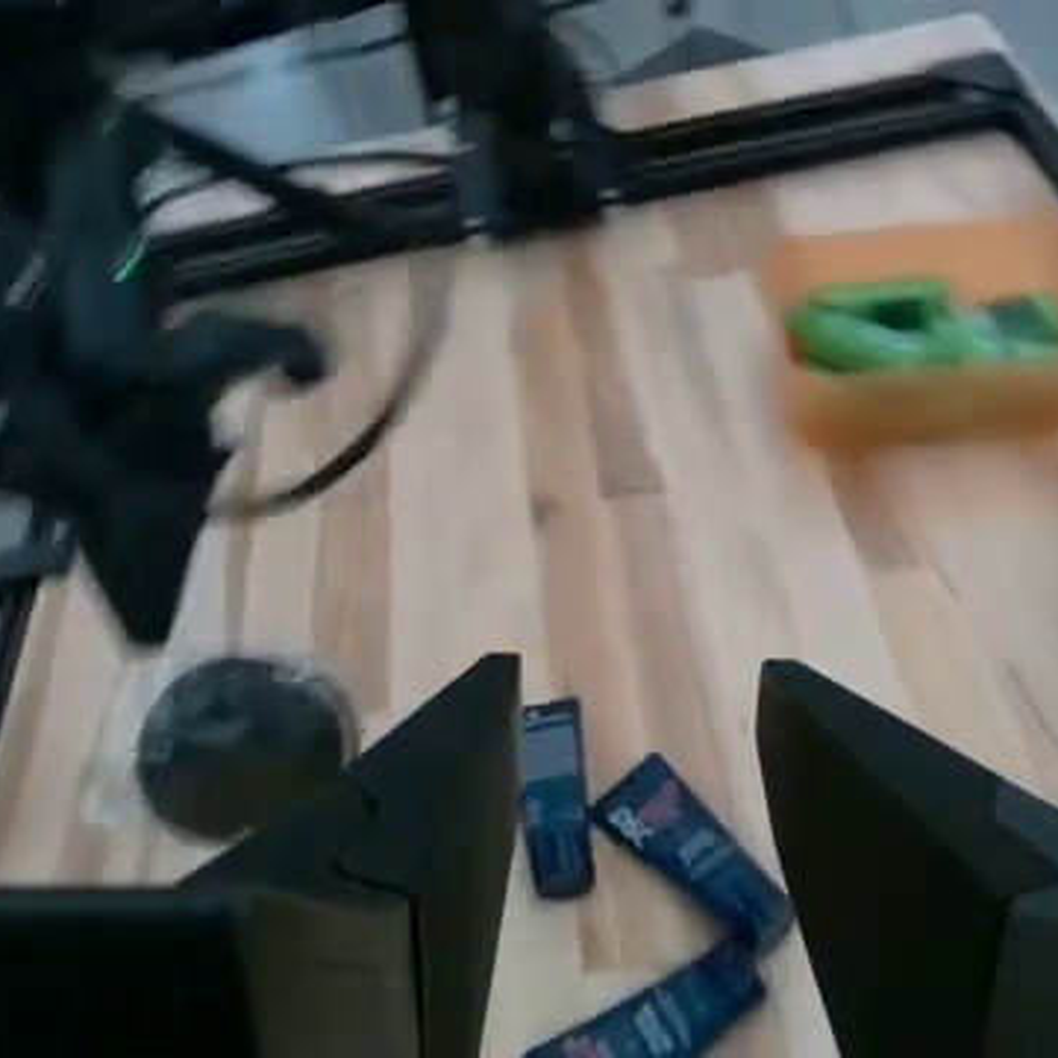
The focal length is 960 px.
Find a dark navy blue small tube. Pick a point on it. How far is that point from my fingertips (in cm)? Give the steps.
Where the fingertips would meet: at (642, 697), depth: about 10.9 cm
Dark navy blue small tube: at (650, 812), depth: about 44.7 cm
Forward = object depth - fingertip depth = 44.7 - 10.9 = 33.8 cm
Right of the fingertips: about 3.7 cm
Down from the fingertips: about 11.2 cm
Straight-line distance = sqrt(forward^2 + right^2 + down^2) = sqrt(33.8^2 + 3.7^2 + 11.2^2) = 35.8 cm
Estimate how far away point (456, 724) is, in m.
0.085
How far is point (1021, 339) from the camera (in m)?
0.564
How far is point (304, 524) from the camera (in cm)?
60.5
